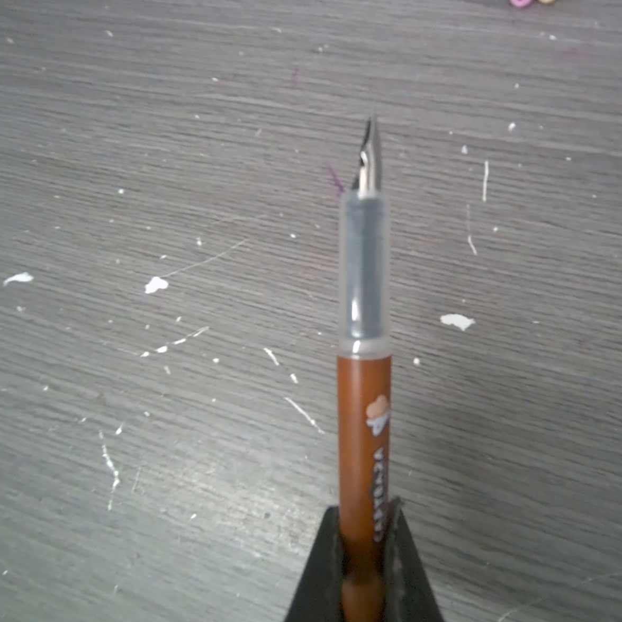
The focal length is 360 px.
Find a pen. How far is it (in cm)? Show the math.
Location: (362, 360)
Opposite edges: (337, 375), (390, 375)
Apparent span = 390 - 337 = 53 px
Real span ≈ 1.1 cm
Distance = focal length × real span / apparent span = 360 × 1.1 / 53 = 7.5 cm
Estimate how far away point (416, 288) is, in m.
0.148
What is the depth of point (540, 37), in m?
0.153
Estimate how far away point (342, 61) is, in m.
0.165
